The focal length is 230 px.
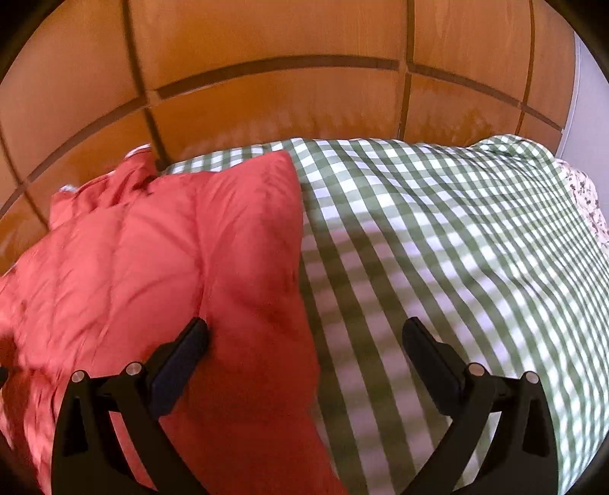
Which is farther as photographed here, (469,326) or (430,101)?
(430,101)

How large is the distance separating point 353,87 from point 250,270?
0.297 meters

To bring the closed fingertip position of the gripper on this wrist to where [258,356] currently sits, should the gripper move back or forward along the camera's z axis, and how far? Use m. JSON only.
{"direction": "back", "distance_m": 0.028}

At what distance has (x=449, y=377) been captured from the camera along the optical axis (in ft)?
0.205

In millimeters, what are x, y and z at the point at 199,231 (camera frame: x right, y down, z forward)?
(-86, -21, 174)

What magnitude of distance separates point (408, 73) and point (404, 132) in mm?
108

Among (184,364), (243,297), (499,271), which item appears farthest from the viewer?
(499,271)

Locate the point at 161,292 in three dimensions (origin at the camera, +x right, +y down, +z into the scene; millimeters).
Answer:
(-101, 24, 141)

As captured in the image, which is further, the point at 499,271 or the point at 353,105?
the point at 353,105

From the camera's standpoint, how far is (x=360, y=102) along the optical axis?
0.280 m

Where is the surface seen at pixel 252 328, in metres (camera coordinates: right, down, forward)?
(-0.026, 0.034, 0.109)

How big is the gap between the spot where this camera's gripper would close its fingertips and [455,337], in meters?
0.109

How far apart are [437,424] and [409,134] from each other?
0.402 meters

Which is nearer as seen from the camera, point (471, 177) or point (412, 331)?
point (412, 331)

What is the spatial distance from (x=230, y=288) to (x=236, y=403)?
0.062 meters

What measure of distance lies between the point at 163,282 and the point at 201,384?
86 mm

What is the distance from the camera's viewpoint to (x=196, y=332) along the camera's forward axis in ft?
0.320

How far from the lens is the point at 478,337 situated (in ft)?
0.439

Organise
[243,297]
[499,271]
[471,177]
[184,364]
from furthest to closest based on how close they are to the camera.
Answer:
[471,177]
[499,271]
[243,297]
[184,364]

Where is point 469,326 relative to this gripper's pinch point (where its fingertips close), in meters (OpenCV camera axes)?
(0.124, 0.016, 0.012)

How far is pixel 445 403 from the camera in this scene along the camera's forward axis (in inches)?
2.34

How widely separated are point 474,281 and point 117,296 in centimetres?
30.1

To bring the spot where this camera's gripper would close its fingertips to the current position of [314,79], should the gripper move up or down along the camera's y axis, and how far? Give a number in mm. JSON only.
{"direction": "up", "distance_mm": 281}

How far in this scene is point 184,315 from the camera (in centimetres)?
13.4

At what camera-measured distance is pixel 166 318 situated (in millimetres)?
130

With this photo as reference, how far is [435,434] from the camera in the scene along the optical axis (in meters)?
0.096

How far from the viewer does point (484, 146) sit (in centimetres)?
33.6
